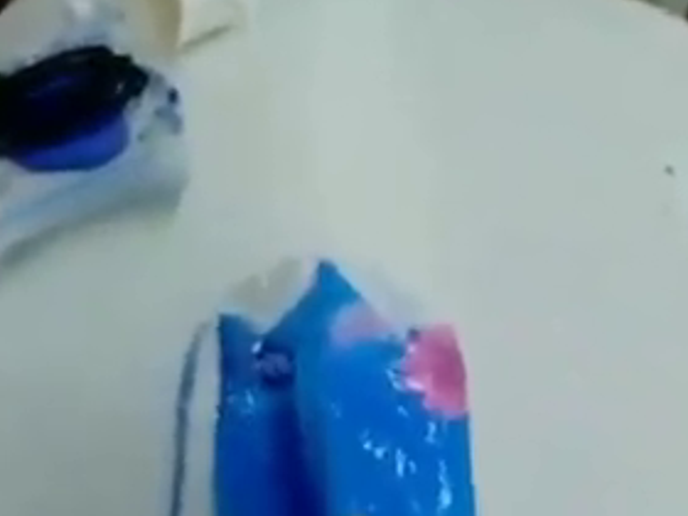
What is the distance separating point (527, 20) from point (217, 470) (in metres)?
0.53

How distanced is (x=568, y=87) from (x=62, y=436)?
43.5 cm

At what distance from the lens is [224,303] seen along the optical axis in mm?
217

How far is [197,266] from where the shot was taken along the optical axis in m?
0.23

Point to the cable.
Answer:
[60,109]

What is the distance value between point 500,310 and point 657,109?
343 mm

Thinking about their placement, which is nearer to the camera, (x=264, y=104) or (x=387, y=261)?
(x=387, y=261)

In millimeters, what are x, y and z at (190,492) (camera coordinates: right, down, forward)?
(-54, 80, 162)

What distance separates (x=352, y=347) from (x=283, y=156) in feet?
0.49

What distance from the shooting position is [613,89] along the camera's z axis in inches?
16.67

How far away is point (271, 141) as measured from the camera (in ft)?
0.96

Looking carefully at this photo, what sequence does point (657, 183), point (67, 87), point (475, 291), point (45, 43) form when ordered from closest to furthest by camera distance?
point (475, 291), point (67, 87), point (657, 183), point (45, 43)

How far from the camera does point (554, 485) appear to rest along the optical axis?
180 millimetres

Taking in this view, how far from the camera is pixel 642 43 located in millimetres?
556

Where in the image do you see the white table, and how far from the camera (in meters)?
(642, 342), 0.234 meters

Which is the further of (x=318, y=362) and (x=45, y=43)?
(x=45, y=43)

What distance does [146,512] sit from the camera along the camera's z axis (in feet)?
0.51

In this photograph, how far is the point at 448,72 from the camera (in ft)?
1.24

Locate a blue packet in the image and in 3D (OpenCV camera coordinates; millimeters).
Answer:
(342, 460), at (0, 58, 142)

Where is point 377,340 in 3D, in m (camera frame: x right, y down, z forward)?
(0.011, 0.027, 0.171)
